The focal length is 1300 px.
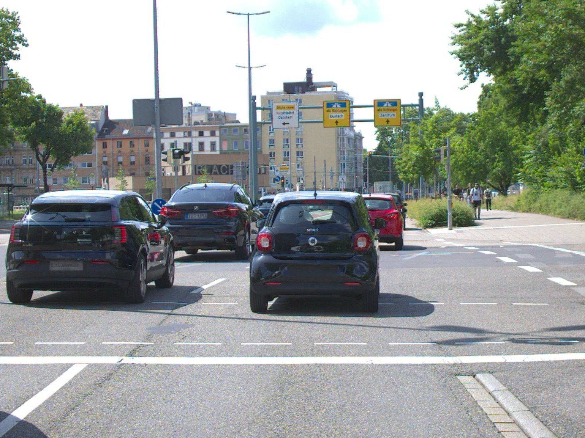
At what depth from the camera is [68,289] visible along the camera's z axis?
1684cm

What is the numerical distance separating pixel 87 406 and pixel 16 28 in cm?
7185

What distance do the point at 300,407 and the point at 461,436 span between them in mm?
1479

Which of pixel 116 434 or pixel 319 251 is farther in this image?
pixel 319 251

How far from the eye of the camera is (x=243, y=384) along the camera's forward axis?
1047cm

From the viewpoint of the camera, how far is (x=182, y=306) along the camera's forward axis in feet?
56.7

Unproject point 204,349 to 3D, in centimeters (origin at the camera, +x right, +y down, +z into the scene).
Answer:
(-86, 127, 1270)

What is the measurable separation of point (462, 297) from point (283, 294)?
12.9ft

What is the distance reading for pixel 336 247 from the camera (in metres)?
15.9

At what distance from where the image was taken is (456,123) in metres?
61.9

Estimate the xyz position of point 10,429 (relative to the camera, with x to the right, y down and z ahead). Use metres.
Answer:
(-1.81, 1.34, 8.40)

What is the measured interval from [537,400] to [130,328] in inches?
246

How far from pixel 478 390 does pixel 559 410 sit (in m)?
1.37

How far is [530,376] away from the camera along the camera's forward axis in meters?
10.9

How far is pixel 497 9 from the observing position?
69.9m

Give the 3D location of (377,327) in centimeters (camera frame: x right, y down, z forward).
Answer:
(97, 123, 1488)

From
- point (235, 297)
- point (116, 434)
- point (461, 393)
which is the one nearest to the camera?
point (116, 434)

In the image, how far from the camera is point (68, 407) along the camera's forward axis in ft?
30.0

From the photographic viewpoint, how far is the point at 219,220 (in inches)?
1079

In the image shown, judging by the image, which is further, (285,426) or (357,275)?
(357,275)

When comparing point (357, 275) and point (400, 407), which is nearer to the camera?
point (400, 407)

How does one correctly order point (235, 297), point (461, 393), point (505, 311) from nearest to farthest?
point (461, 393) < point (505, 311) < point (235, 297)

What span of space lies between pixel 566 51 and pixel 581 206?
655cm
